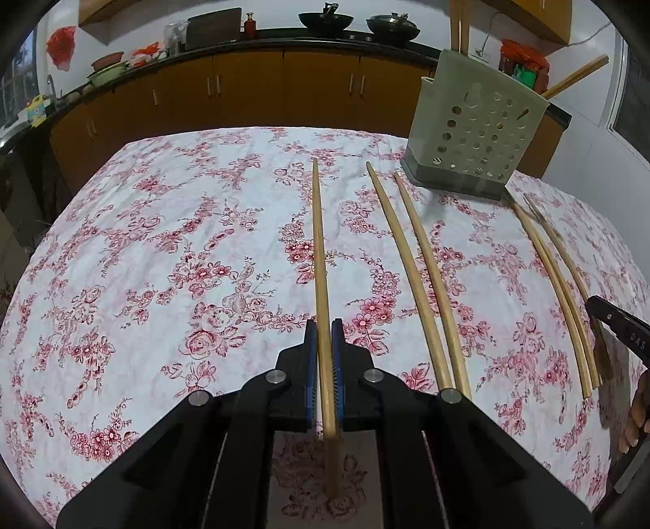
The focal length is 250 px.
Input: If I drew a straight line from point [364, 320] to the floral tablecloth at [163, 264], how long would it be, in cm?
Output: 13.6 cm
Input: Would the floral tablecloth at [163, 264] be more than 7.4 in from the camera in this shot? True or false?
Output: false
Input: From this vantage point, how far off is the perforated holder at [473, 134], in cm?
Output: 18.1 cm
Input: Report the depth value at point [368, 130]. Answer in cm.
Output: 122.6 cm
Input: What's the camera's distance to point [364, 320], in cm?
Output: 13.6 cm
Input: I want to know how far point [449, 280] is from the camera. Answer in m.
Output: 0.158 m
